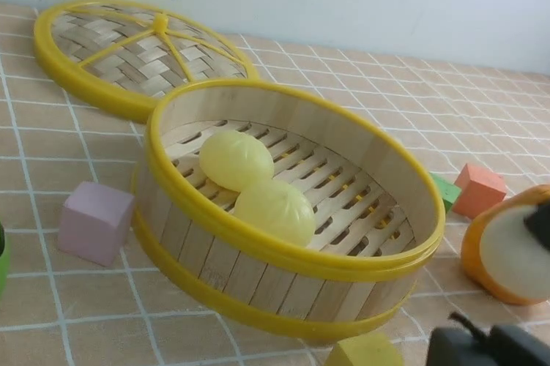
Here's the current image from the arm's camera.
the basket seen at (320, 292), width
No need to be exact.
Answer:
My estimate is 19 cm.
